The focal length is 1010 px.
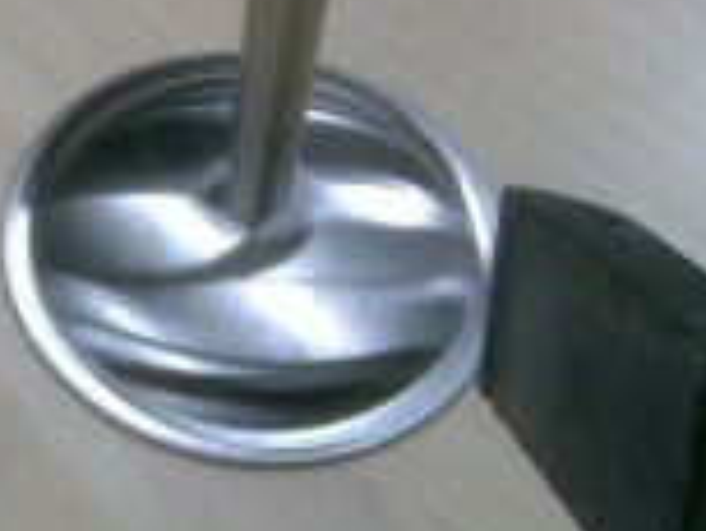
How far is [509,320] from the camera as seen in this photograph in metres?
0.104

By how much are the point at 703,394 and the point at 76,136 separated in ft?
0.834

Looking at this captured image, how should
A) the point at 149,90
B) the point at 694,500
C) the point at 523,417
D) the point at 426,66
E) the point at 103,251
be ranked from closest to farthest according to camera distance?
the point at 694,500 → the point at 523,417 → the point at 103,251 → the point at 149,90 → the point at 426,66

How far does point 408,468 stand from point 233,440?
0.045 m

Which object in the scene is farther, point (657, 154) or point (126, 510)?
point (657, 154)

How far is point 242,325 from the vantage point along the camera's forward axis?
0.275 m

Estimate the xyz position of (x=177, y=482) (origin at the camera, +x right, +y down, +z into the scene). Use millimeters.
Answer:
(-44, 54, 254)

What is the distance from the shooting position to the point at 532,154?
33.8 centimetres

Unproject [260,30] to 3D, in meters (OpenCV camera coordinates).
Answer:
(-0.021, -0.055, 0.233)

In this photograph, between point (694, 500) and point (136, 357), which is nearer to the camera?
point (694, 500)

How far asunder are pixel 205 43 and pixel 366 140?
6.9cm

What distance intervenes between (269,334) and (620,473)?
0.630 feet

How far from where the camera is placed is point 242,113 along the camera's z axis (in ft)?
0.847

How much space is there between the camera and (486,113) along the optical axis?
34.5 cm

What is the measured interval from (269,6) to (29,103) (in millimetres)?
122

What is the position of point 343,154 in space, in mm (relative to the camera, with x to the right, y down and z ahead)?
(-4, -34, 313)

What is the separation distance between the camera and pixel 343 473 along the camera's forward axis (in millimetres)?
265

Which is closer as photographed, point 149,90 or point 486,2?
point 149,90

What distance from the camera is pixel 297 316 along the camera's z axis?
0.280 meters

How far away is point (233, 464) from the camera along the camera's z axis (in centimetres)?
25.8

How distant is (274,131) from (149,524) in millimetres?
103

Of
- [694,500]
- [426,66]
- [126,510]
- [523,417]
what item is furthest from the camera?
[426,66]

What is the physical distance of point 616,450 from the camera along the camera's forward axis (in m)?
0.089
